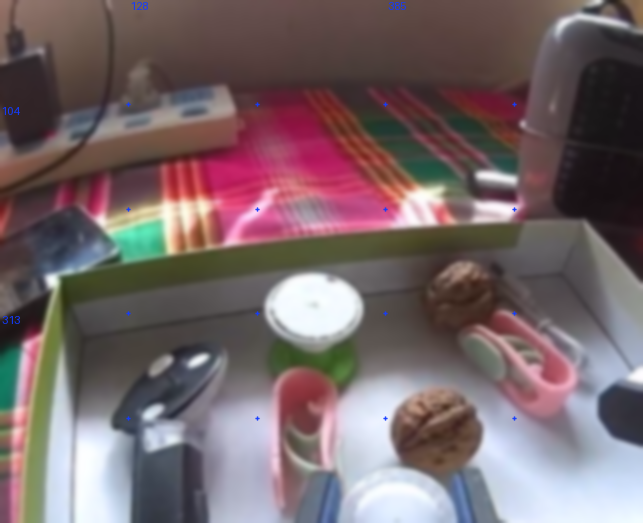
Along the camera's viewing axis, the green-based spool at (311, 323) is 172 mm out.
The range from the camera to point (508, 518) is 146 mm.
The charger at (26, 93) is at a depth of 309 mm.
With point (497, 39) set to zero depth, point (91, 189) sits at -178 mm.
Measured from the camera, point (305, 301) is 179 mm away.
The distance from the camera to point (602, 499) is 150 mm.
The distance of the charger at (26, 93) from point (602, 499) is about 412 mm.
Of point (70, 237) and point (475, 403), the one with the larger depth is point (70, 237).
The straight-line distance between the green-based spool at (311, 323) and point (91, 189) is 227 mm.
